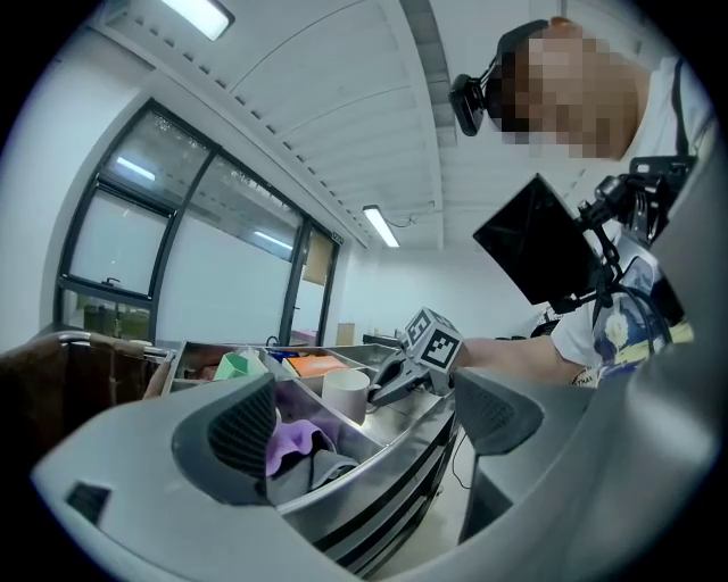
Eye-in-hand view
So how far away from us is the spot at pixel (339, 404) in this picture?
0.8 feet
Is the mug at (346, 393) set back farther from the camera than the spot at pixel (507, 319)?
no
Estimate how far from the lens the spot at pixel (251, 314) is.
6.3 feet
